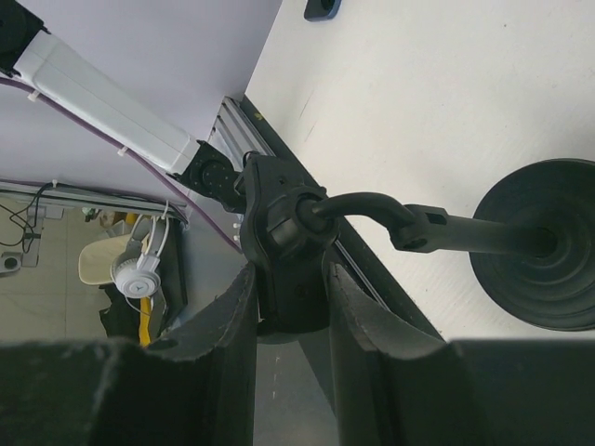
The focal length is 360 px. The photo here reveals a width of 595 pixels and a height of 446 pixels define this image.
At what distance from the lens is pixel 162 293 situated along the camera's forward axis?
84.4 centimetres

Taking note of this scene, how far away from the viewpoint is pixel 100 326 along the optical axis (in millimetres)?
2522

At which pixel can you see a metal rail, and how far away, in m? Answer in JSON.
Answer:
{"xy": [244, 132], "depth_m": 0.668}

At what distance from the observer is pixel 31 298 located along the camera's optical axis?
7.888 feet

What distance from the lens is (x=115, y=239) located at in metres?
2.482

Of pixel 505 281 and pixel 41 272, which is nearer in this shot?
pixel 505 281

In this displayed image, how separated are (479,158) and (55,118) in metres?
0.669

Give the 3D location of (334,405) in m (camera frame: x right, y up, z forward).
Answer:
(0.040, -0.200, 0.406)

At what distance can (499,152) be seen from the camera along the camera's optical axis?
0.975 feet

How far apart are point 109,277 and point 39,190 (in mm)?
1725

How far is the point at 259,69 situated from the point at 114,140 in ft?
1.034

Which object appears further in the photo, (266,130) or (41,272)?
(41,272)

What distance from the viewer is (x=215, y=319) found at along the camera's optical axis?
0.292ft

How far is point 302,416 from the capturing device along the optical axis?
1.481 ft

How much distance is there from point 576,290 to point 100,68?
719 mm

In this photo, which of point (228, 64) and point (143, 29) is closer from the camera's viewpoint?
point (143, 29)

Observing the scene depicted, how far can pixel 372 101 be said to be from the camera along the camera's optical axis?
0.421 m

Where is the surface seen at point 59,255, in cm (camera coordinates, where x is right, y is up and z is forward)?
(-179.2, -20.4, 269.8)
